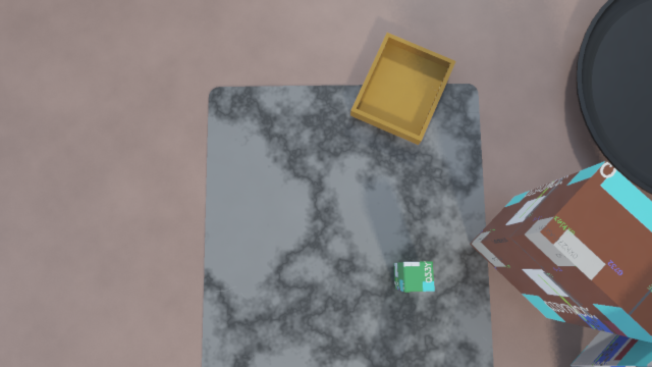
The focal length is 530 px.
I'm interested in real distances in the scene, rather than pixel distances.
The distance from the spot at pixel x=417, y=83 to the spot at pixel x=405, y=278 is 178 millimetres.
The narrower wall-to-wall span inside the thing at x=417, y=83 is 58 millimetres.
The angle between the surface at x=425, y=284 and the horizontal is 2°.
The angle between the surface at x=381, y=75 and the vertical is 90°.
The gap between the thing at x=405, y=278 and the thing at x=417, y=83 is 100 millimetres.
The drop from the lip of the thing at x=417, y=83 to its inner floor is 12 millimetres.
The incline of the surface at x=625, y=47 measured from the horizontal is 0°.
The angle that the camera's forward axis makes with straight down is 9°.
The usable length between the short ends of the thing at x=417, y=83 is 70 millimetres.
